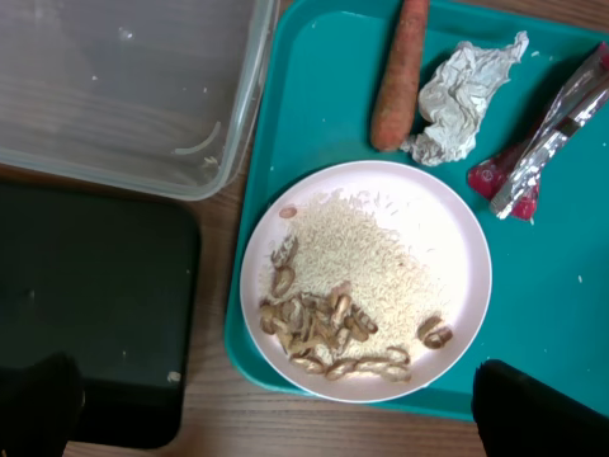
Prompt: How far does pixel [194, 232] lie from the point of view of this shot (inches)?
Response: I'd estimate 12 inches.

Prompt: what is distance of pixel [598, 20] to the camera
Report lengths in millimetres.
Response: About 312 millimetres from the camera.

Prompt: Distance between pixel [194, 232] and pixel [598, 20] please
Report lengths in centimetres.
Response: About 33 centimetres, straight-line.

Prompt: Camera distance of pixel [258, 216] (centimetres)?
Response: It's roughly 31 centimetres from the lens.

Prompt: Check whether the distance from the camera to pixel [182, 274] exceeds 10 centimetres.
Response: Yep.

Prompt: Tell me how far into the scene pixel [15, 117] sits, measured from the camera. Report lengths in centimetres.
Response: Its depth is about 28 centimetres.

